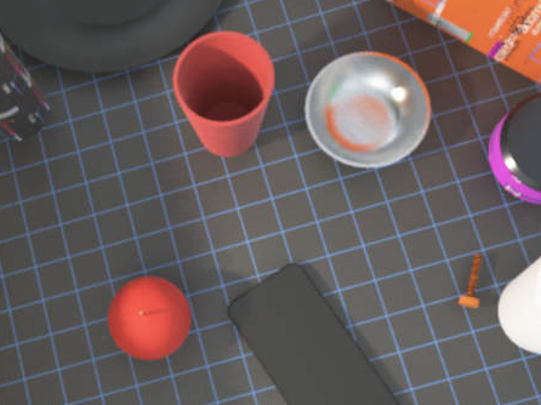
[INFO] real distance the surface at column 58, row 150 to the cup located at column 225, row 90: 16 cm.
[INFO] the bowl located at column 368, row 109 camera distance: 59 cm.
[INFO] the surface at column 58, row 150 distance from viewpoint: 58 cm.
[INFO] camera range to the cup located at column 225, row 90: 57 cm.
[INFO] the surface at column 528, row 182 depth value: 54 cm.
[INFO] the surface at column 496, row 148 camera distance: 56 cm.
